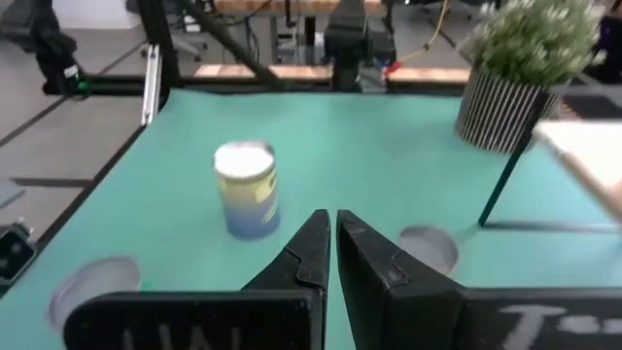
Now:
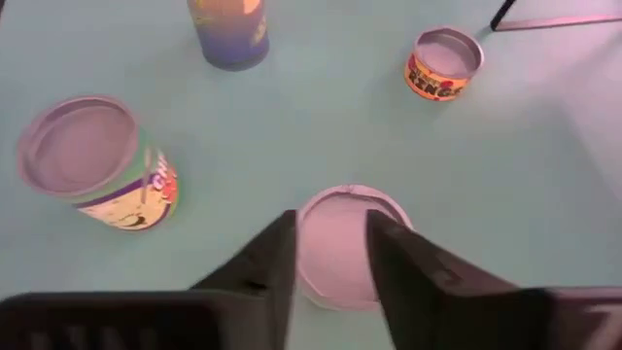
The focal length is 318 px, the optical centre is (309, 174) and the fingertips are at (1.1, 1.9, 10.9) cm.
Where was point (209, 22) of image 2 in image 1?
[230, 205]
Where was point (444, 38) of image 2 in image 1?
[428, 233]
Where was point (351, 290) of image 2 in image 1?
out of view
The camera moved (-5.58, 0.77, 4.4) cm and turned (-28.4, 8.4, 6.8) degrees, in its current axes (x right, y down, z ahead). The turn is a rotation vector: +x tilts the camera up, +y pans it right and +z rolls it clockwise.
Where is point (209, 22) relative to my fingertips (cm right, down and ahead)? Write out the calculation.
Match in image 1: (230, 205)
Lens distortion: small
Corrected for the turn = (230, 205) rotated by (28.4, -8.4, -6.8) degrees = (164, 52)
Disparity in x = 164 − 209 = -45 px
Pixels from centre = 164 − 309 = -145 px
Depth = (focal length × move right − pixels from centre × move ahead) / disparity = (318 × (-5.58) − (-145) × 4.4) / (-45) = (-1774.44 − (-638)) / (-45) = -1136.44 / (-45) = 25.3 cm
Right of the camera = (x − centre x) × depth / focal length = (209 − 309) × 25.3 / 318 = -8.0 cm
Down from the camera = (y − centre y) × depth / focal length = (22 − 174) × 25.3 / 318 = -12.1 cm
Offset = (right, down, depth) − fingertips = (-8.0, -12.1, 25.3) − (1.1, 1.9, 10.9) = (-9.1, -14.0, 14.4) cm
Would the fingertips close on that exact spot? no
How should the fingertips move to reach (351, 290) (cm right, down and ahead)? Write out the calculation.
Match in image 1: out of view, so can't triangulate
Depth by eye ≈ 16.1 cm
Right of the camera = (x − centre x) × depth / focal length = (351 − 309) × 16.1 / 318 = 2.1 cm
Down from the camera = (y − centre y) × depth / focal length = (290 − 174) × 16.1 / 318 = 5.9 cm
Offset = (right, down, depth) − fingertips = (2.1, 5.9, 16.1) − (1.1, 1.9, 10.9) = (1.0, 4.0, 5.2) cm
Would the fingertips close on that exact spot? no
